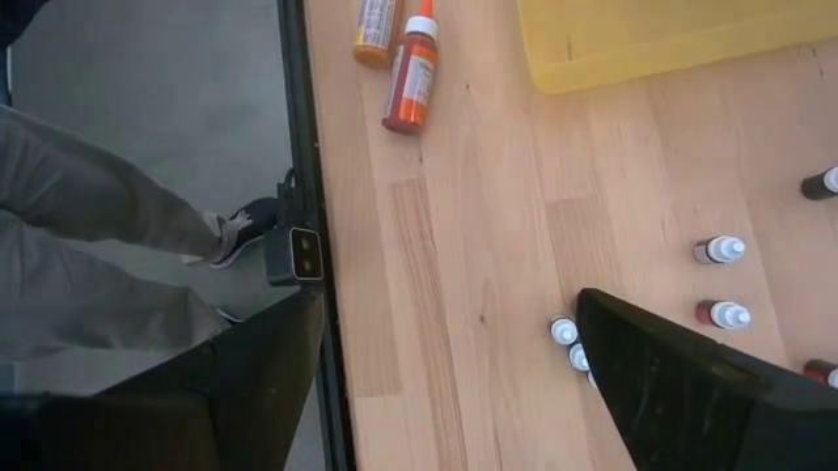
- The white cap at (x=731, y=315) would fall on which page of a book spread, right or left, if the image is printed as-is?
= right
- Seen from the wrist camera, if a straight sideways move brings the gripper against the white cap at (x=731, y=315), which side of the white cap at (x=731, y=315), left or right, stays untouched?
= right
